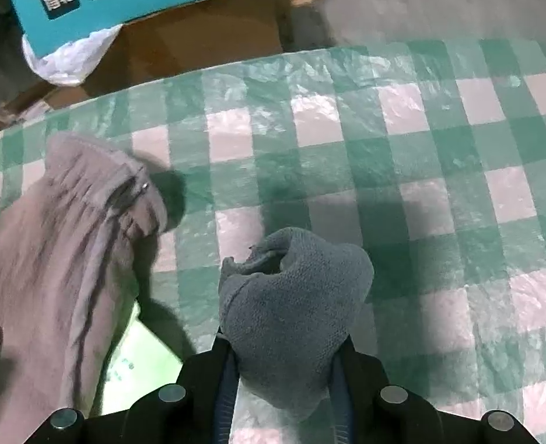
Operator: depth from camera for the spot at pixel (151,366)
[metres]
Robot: The spot at pixel (151,366) is at a depth of 0.176 metres.
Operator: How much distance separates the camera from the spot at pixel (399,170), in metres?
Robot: Relative to the camera, the spot at pixel (399,170) sits at a depth of 0.218 metres.
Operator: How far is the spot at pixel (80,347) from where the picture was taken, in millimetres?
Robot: The spot at pixel (80,347) is at a depth of 164 millimetres.
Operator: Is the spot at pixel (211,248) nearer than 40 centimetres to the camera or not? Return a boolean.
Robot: True
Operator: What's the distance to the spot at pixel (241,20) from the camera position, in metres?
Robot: Relative to the camera, the spot at pixel (241,20) sits at a depth of 0.443 metres.
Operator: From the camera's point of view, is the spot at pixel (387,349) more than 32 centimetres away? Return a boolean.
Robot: False
